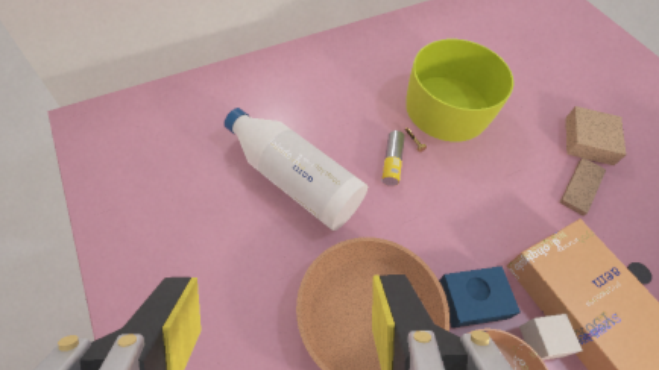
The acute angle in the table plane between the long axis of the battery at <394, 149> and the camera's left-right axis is 79 degrees.
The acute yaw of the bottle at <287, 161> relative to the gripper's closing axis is 42 degrees.
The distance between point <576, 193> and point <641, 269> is 102 mm.
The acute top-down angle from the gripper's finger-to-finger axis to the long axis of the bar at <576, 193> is 53 degrees.
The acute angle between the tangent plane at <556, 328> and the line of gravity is 90 degrees.
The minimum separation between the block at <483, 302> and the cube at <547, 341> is 10 mm.
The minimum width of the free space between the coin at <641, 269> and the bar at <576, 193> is 66 mm.
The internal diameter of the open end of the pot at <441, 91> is 119 mm.
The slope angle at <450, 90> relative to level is 0 degrees.
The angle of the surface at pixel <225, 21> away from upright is 0 degrees.
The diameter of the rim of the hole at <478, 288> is 24 mm.
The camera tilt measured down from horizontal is 59 degrees.
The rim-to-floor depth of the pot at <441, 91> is 63 mm.
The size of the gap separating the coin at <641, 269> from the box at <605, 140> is 131 mm.
